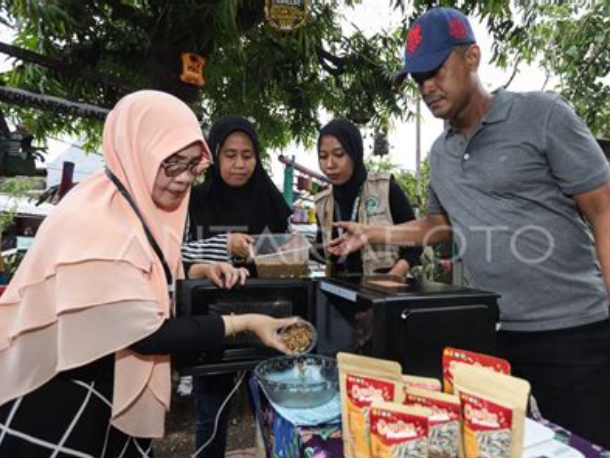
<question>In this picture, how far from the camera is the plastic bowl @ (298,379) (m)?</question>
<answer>Approx. 1.2 m.</answer>
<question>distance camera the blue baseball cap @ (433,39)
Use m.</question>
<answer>Approx. 1.2 m.</answer>
